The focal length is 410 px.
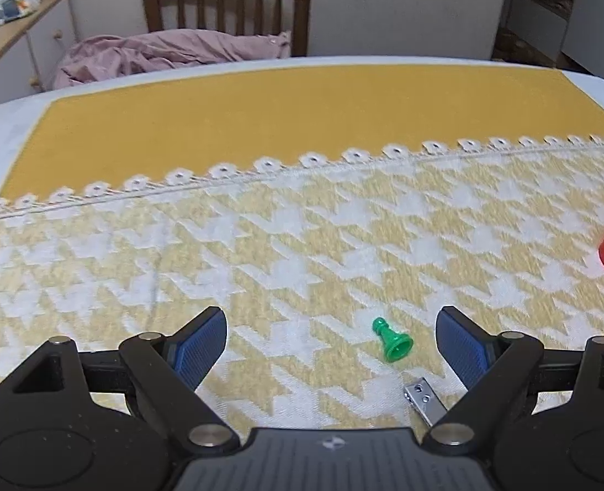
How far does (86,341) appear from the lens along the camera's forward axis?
0.215 metres

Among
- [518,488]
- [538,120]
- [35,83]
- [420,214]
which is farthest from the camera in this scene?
[35,83]

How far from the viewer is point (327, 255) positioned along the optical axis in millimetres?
259

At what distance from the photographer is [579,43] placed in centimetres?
186.3

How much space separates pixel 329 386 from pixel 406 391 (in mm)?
39

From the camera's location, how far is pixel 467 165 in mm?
320

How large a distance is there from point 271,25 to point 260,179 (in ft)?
2.531

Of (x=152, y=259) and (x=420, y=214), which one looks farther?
(x=420, y=214)

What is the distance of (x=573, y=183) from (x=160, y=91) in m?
0.418

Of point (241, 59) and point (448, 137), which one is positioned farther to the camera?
point (241, 59)

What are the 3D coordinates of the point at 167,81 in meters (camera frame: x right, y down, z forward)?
(-0.151, -0.177, 0.414)

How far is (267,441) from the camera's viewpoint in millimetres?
60

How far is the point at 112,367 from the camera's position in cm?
9.1

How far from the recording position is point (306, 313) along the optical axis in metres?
0.232

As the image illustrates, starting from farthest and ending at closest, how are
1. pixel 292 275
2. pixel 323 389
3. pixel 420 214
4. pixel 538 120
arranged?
1. pixel 538 120
2. pixel 420 214
3. pixel 292 275
4. pixel 323 389

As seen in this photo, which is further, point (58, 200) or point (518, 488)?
point (58, 200)

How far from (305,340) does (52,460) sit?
0.178 m

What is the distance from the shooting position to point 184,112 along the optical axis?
368 millimetres

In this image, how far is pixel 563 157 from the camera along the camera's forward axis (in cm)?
33.3

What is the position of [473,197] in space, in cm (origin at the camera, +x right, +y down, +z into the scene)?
(13.0, -3.6, 29.5)

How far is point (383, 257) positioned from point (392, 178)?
0.079 metres

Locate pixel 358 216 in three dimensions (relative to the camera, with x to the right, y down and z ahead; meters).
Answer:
(0.038, -0.020, 0.282)

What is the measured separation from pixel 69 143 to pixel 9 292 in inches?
6.65
